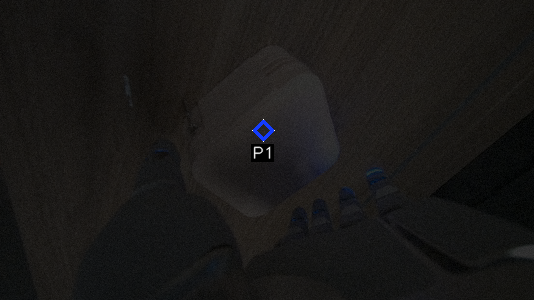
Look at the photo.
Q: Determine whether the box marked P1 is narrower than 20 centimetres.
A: yes
